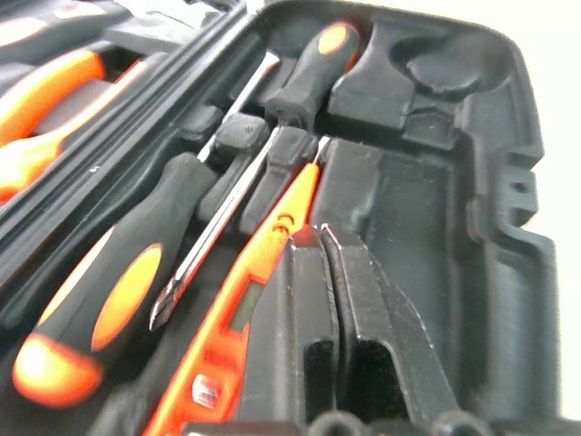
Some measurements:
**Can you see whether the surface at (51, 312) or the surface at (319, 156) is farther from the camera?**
surface at (319, 156)

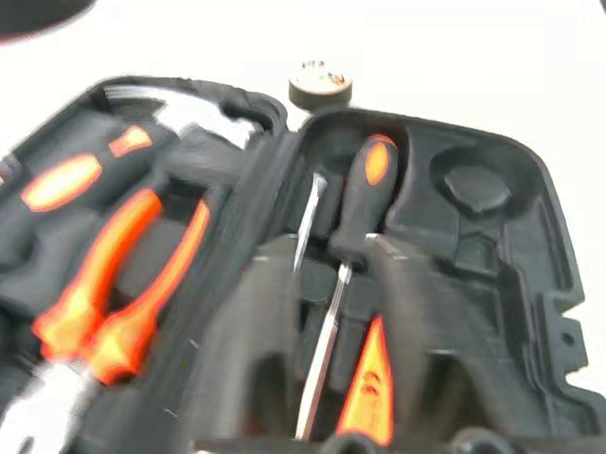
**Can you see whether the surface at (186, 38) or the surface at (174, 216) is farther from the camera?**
surface at (186, 38)

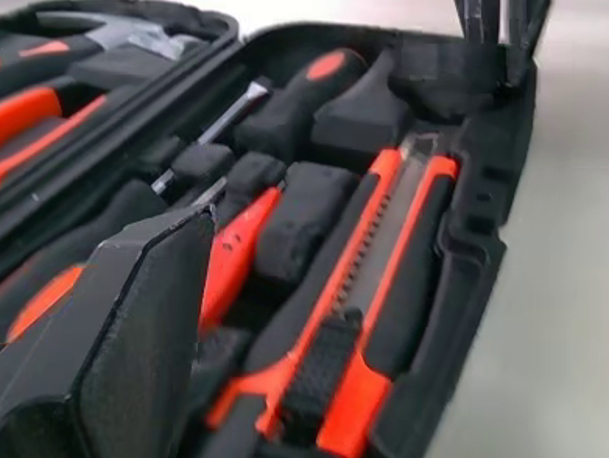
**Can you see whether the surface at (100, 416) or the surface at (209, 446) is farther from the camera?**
surface at (209, 446)

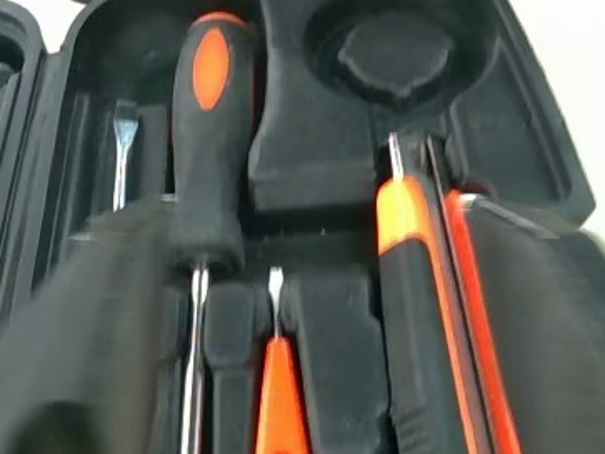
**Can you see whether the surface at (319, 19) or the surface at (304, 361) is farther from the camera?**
surface at (319, 19)

